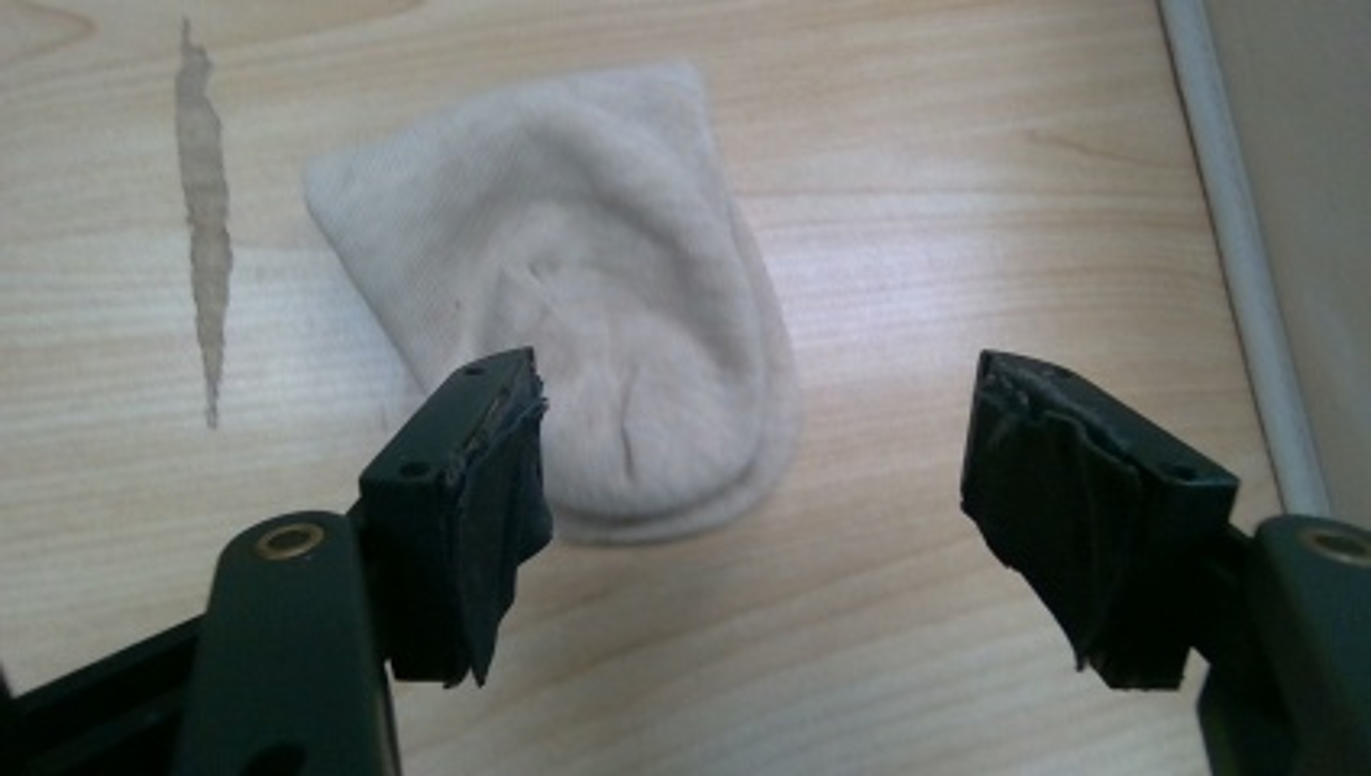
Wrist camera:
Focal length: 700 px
1. Planning a pinch grasp on the small cream sock near (599, 324): how wide is it? No need to be exact. Write numbers in words.
three inches
2. From where this photo was taken, how far away is the small cream sock near (599, 324)? No need to be exact. Write numbers in words.
six inches
